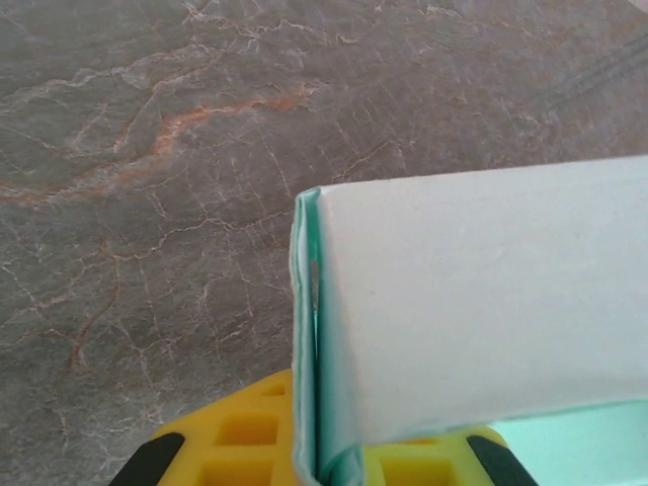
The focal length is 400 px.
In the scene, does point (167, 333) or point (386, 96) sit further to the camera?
point (386, 96)

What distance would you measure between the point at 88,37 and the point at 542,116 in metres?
0.322

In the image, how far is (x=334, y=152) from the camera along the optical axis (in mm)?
203

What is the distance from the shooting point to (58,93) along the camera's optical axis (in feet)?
0.469

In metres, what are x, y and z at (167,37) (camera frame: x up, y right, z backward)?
(0.089, -0.065, -0.170)

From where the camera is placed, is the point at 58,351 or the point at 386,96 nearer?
the point at 58,351

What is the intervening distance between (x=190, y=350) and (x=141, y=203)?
0.058 meters

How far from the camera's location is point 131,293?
0.460ft

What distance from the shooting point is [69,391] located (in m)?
0.125

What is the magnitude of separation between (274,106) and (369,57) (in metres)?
0.079

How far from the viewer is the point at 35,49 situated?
0.142 m

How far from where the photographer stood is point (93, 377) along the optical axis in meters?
0.129

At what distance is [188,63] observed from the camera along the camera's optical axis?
172 millimetres

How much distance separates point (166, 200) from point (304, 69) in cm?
10.3

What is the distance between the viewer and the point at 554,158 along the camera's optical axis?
1.045ft

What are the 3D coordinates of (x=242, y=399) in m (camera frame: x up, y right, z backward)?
(-0.029, -0.014, -0.075)

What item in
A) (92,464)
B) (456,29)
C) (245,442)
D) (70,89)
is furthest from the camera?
(456,29)
